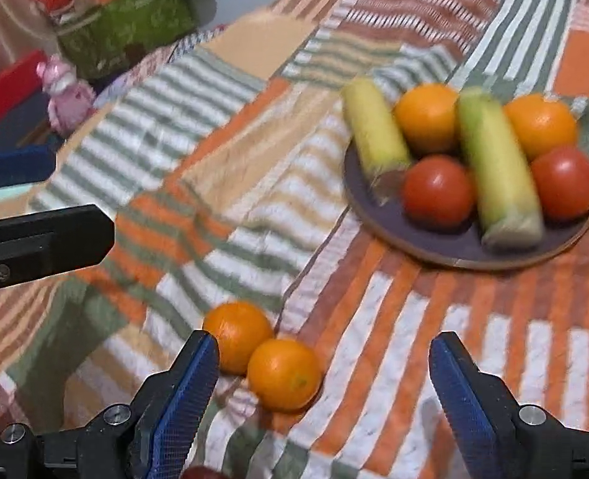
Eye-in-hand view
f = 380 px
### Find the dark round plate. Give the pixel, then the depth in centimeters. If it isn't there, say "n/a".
(457,253), 20.8 cm

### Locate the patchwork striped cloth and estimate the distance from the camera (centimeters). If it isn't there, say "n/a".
(488,331), 17.9 cm

